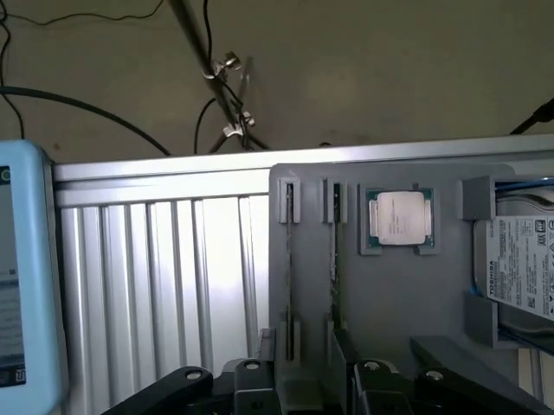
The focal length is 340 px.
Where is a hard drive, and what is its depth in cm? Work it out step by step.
Pixel: (524, 268)
Opposite edges: (513, 215), (513, 306)
Size in the image = 306 - 215 = 91 px
Actual size ~ 6.2 cm
Distance from the camera = focal length * actual size / size in the image = 340 * 6.2 / 91 = 23.2 cm
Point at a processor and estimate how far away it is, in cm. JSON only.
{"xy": [398, 216], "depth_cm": 26.9}
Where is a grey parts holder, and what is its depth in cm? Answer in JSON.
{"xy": [389, 294], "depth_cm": 28.1}
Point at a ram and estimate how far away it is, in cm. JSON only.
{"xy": [335, 259], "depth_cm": 27.1}
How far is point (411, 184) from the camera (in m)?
0.278
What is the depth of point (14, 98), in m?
1.128
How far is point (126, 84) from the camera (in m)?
1.127
